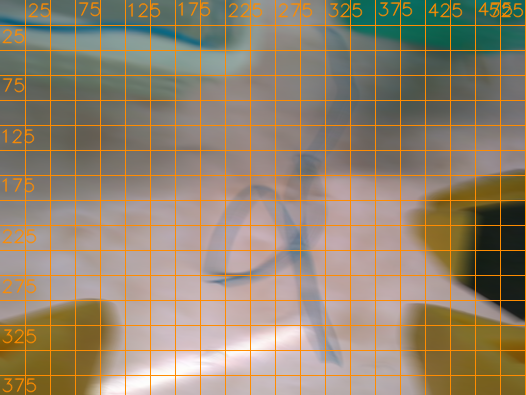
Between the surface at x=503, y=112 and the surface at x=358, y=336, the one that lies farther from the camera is the surface at x=503, y=112.
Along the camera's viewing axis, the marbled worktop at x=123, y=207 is 7 inches out.
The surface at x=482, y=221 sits 5 inches from the camera.
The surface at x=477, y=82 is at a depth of 13 inches.
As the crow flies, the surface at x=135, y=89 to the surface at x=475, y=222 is 7 inches.
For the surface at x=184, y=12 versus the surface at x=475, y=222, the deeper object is the surface at x=184, y=12.
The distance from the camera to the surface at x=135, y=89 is 7 inches.
